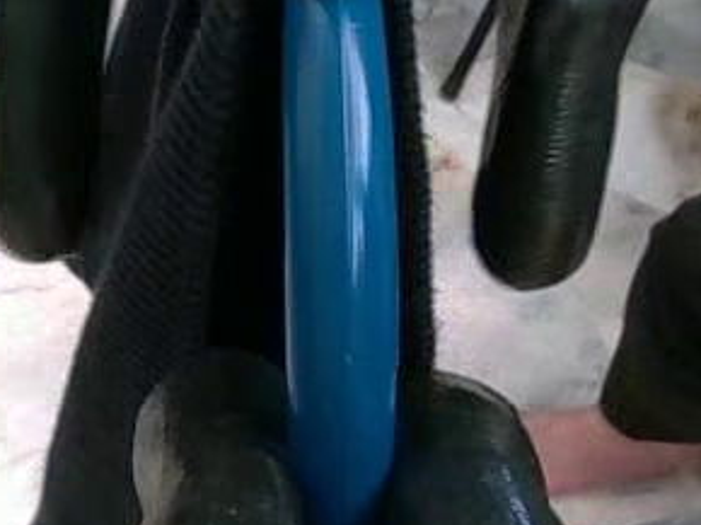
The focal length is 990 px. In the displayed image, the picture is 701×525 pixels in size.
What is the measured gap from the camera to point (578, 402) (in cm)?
102.2

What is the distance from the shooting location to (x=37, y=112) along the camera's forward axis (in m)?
0.113

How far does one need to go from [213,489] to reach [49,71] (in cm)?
6.4

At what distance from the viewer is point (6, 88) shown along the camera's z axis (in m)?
0.113

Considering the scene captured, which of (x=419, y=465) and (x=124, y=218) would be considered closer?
(x=419, y=465)

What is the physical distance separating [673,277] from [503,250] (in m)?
0.602

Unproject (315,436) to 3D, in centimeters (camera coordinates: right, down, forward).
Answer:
(-0.3, 1.4, 7.6)

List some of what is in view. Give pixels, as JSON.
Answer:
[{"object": "blue plastic hanger", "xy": [339, 221]}]

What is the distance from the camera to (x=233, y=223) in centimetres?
10.2

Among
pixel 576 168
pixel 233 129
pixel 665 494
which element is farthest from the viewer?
pixel 665 494

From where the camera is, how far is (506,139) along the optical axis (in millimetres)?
117

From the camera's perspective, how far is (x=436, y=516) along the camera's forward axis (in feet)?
0.226

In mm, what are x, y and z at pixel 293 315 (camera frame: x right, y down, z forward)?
(-5, 4, 78)

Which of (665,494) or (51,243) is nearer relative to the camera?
(51,243)

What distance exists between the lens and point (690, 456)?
98.0cm

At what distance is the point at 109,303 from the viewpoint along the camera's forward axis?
116 mm
